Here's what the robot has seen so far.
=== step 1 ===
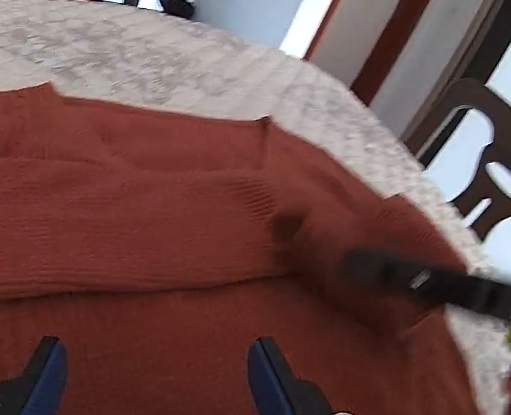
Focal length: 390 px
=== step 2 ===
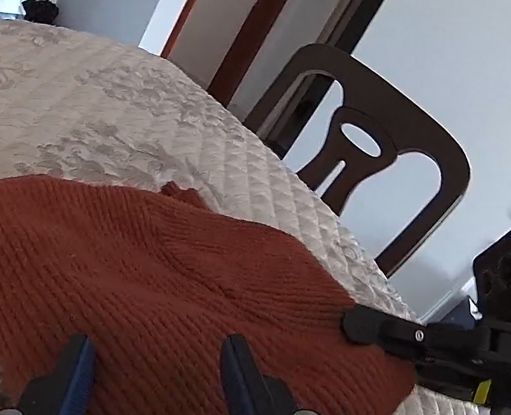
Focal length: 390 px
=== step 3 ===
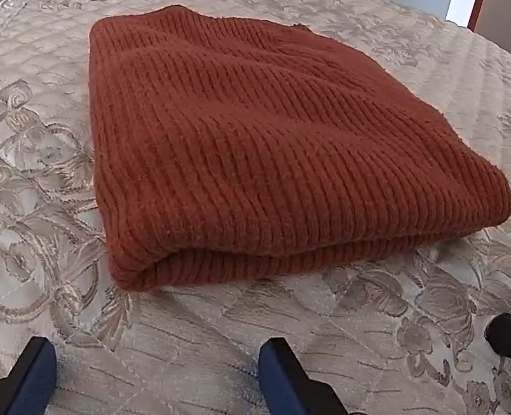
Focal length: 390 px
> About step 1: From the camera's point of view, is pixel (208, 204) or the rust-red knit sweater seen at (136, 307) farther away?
pixel (208, 204)
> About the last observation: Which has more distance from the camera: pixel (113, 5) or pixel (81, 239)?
pixel (113, 5)
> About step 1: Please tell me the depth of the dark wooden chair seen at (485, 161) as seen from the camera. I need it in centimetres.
68
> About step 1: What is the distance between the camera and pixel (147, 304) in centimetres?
16
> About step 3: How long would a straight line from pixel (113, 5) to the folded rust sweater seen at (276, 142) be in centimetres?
32
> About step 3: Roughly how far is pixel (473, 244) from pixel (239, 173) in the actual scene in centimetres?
14
